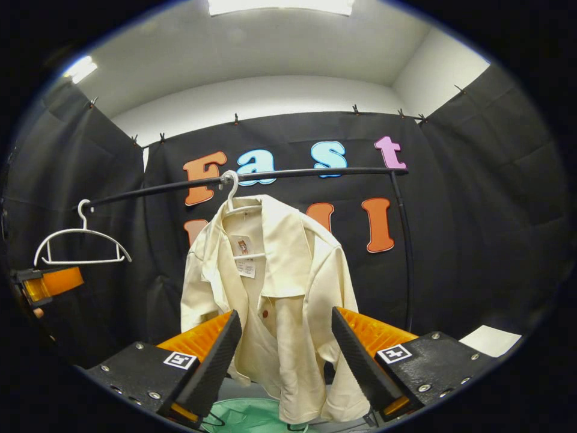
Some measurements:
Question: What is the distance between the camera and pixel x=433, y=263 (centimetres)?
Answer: 89.6 centimeters

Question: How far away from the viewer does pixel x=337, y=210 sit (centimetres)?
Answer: 102.0 centimeters

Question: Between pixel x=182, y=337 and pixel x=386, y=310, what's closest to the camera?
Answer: pixel x=182, y=337

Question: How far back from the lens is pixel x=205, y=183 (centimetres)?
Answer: 40.4 centimeters

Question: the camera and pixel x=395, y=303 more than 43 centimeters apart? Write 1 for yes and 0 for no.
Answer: 1

